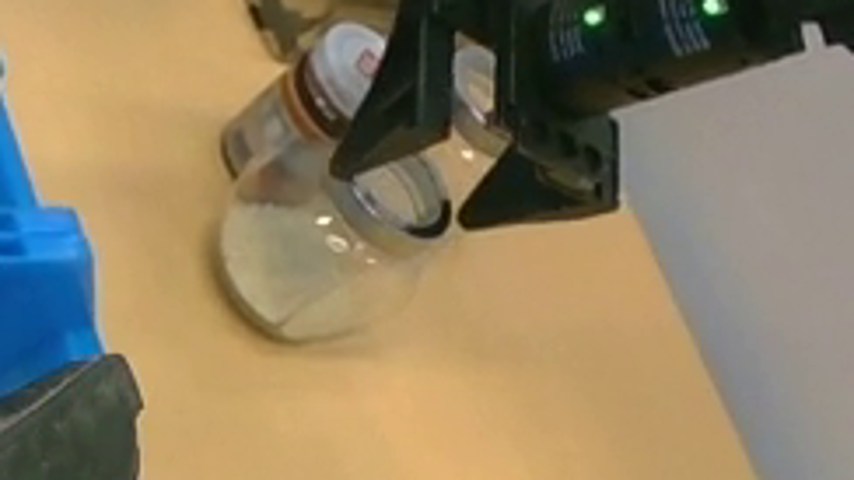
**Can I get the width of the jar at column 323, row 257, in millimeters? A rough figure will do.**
101

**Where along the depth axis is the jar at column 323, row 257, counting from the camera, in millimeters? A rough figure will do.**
659

